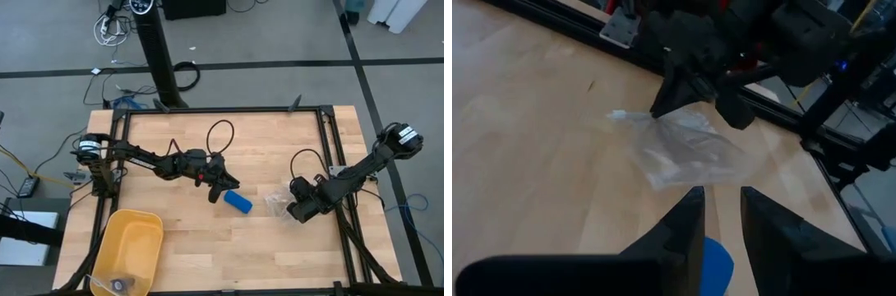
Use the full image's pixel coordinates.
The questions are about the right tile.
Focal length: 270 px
Q1. Tell me the gap between the fingertips and the bandage located at (715, 262). (in centimetres)
A1. 13.0 centimetres

